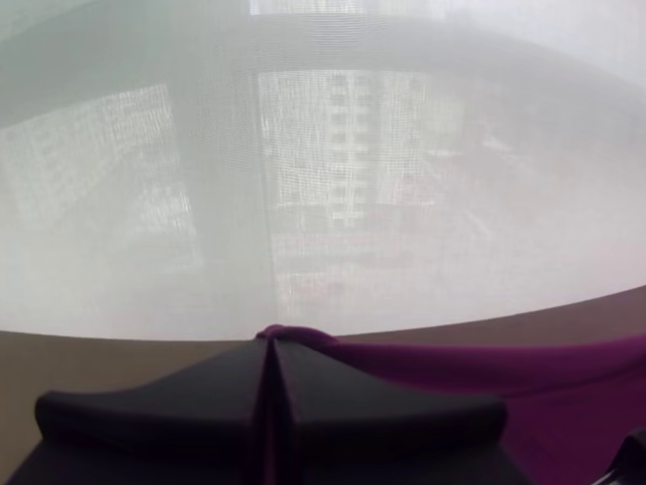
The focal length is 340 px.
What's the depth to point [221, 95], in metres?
0.299 m

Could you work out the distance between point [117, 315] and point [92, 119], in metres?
0.258 m

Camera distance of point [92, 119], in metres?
0.280 m

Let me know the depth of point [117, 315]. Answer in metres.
0.391 m

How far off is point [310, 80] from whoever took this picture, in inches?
12.0 in

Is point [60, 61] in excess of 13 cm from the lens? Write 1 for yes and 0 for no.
1

